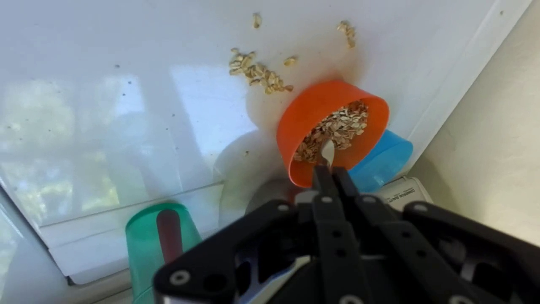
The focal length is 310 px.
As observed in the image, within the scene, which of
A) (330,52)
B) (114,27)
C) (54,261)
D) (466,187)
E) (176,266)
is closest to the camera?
(176,266)

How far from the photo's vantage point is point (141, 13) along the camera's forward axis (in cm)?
18.1

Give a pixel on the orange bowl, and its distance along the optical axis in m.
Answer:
(301,112), 0.279 m

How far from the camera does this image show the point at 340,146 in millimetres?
349

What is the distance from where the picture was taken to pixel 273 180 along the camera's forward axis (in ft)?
1.221

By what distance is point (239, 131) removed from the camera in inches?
11.44

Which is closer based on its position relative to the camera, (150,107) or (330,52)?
(150,107)

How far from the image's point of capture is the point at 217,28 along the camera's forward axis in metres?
0.209

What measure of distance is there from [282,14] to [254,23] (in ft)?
0.076

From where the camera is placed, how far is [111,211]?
28.8 cm

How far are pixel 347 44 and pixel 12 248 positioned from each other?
343mm

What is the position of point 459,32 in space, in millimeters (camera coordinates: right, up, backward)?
(219, 142, -364)

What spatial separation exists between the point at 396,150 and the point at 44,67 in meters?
0.380

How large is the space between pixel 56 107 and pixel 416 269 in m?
0.218

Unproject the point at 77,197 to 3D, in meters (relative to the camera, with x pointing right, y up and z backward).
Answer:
(-0.162, -0.037, -0.257)

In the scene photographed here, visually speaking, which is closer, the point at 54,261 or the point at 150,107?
the point at 150,107

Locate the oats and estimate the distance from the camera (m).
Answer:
(344,126), 0.329 m

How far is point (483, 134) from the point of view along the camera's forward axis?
0.550 meters

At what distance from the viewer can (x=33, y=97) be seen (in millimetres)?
186
